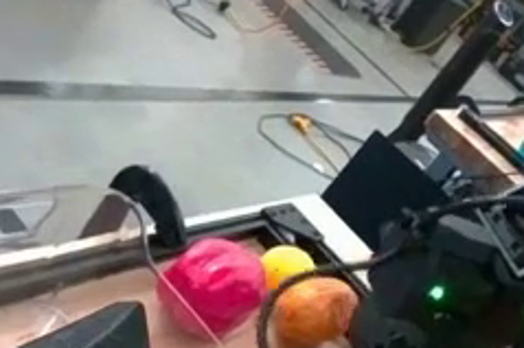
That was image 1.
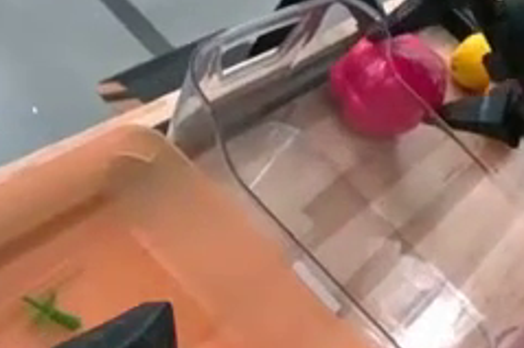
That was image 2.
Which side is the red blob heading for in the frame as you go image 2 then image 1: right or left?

left

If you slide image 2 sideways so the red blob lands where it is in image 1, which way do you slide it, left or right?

left

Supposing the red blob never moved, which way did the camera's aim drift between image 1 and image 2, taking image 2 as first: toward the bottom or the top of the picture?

the top

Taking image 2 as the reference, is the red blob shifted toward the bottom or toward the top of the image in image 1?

toward the bottom

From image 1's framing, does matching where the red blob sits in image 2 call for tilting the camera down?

yes

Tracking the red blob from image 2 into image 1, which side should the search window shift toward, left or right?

left

